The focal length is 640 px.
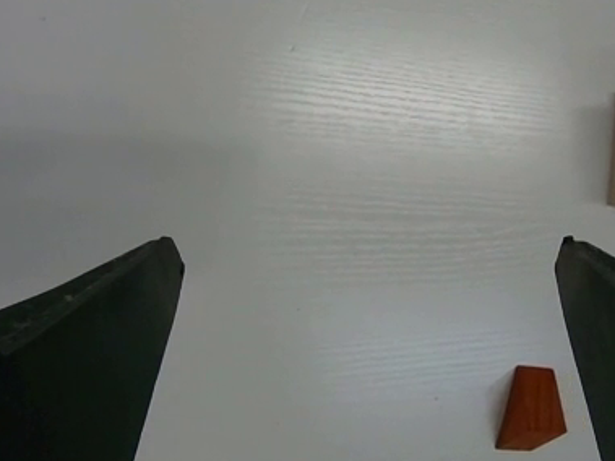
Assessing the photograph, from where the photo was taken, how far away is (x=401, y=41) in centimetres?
34.5

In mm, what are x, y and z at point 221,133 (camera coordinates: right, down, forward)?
(-44, -51, 336)

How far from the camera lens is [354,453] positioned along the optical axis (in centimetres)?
39.7

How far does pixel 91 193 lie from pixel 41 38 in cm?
7.7

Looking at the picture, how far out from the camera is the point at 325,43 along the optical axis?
336mm

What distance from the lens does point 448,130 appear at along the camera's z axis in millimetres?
362

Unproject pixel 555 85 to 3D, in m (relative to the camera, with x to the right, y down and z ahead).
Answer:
(0.153, -0.089, 0.371)

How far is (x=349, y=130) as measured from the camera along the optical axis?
0.350m

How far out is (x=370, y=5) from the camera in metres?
0.336

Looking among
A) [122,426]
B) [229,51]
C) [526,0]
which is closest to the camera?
[122,426]

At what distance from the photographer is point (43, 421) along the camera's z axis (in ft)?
0.325

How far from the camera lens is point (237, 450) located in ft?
1.246

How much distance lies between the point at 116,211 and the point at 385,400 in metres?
0.191

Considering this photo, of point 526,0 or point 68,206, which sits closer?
point 68,206

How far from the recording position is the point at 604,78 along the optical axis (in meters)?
0.377

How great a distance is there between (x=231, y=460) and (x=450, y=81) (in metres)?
0.249

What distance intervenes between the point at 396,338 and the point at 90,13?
0.242 m

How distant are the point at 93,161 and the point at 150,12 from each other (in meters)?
0.079

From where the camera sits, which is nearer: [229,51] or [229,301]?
[229,51]

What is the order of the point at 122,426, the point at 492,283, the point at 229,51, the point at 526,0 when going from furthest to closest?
the point at 492,283, the point at 526,0, the point at 229,51, the point at 122,426

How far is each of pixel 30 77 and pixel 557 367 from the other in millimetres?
356

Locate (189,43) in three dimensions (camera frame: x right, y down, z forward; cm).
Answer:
(-5.9, -9.5, 32.3)

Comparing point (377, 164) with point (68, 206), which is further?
point (377, 164)
